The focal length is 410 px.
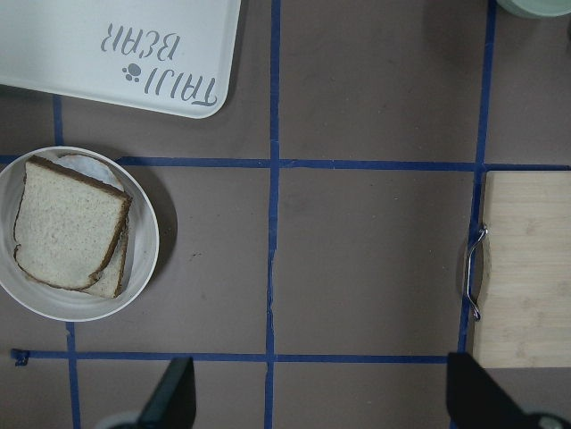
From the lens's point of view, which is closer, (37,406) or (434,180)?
(434,180)

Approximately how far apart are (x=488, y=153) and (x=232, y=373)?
1.320ft

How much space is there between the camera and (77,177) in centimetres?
43.3

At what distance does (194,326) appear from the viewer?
506 millimetres

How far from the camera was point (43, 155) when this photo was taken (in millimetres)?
451

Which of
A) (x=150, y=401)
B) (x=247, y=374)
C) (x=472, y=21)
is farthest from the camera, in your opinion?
(x=247, y=374)

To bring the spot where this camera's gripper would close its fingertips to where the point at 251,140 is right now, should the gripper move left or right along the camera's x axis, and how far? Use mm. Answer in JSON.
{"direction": "left", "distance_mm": 53}

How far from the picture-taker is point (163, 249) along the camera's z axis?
49.2 cm

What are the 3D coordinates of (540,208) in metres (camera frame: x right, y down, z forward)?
(0.288, -0.007, 0.472)

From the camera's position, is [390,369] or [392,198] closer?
[392,198]

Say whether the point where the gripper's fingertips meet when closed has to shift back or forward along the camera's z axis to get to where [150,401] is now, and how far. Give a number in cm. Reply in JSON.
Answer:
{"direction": "back", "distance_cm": 4.3}

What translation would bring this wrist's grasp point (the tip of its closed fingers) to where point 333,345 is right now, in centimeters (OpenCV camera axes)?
(4.5, 10.3, 35.0)

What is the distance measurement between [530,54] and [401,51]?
145 mm

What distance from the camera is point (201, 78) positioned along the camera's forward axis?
0.46m

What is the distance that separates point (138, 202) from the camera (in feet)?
1.57

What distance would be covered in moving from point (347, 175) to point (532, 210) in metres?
0.21

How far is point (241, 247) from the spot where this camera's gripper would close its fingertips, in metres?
0.34

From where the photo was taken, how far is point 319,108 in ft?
1.53

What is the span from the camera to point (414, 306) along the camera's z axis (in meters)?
0.50

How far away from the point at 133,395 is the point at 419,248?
397 millimetres

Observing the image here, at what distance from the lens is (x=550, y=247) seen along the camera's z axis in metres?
0.47

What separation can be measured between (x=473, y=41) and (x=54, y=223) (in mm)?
499

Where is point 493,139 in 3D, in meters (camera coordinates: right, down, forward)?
(0.236, -0.085, 0.473)

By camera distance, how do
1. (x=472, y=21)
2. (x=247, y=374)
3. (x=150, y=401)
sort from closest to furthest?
1. (x=150, y=401)
2. (x=472, y=21)
3. (x=247, y=374)

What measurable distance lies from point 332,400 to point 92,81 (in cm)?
47.2

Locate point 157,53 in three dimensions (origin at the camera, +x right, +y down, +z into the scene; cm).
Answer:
(-14.2, -17.6, 45.4)

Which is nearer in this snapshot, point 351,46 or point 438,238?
point 351,46
